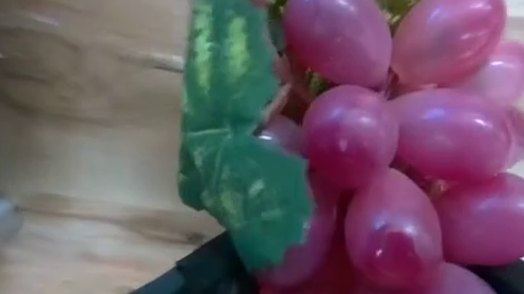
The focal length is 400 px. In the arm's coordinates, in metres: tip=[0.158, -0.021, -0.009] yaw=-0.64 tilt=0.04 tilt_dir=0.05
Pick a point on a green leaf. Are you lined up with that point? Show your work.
Green leaf: pixel (231, 177)
Where the gripper would land: (350, 236)
Gap right in the image ≈ -0.025 m
Gap up in the image ≈ 0.029 m
Image right, in the arm's axes = (cos(yaw), sin(yaw)) = (cos(-0.64), sin(-0.64)) = (0.802, -0.597)
Image up, in the arm's axes = (-sin(yaw), cos(yaw)) = (0.597, 0.802)
Move = gap right × image right + gap up × image up = -0.025 × (0.802, -0.597) + 0.029 × (0.597, 0.802) = (-0.003, 0.038) m
New position = tip + move = (0.158, -0.021) + (-0.003, 0.038) = (0.155, 0.017) m
Distance to move = √((-0.003)² + 0.038²) = 0.038 m
Lined up (within 0.02 m)? 0.038 ≥ 0.02, so no
